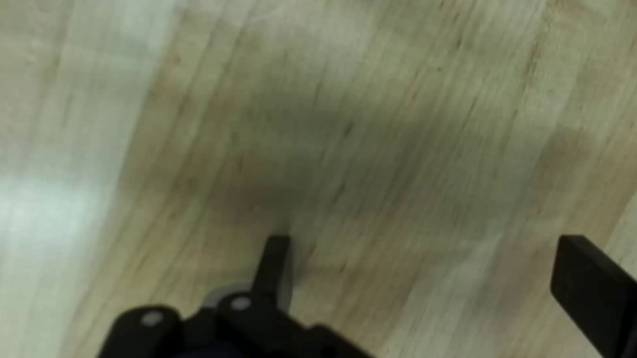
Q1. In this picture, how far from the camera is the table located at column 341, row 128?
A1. approx. 155 mm

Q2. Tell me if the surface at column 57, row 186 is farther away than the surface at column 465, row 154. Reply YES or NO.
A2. NO

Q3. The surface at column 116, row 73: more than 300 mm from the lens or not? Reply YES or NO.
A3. NO

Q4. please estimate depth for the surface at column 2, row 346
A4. approx. 143 mm

